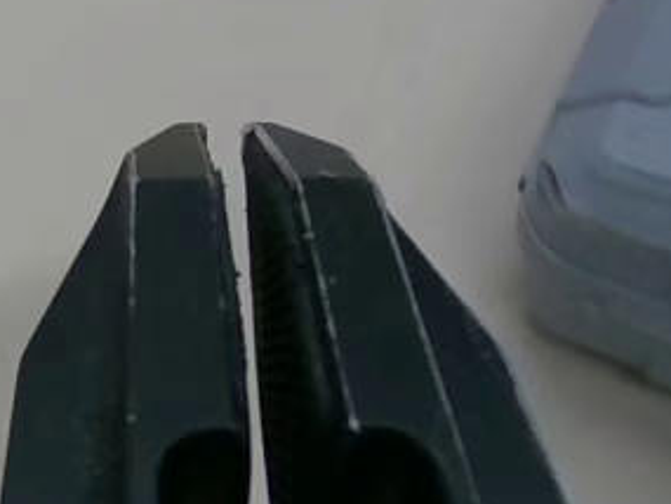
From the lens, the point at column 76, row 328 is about 6 centimeters away.
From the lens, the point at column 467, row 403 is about 6 centimeters away.
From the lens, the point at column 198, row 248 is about 7 centimeters away.
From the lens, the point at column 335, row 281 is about 7 centimeters away.
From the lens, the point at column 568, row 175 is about 13 centimeters away.
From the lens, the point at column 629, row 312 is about 14 centimeters away.
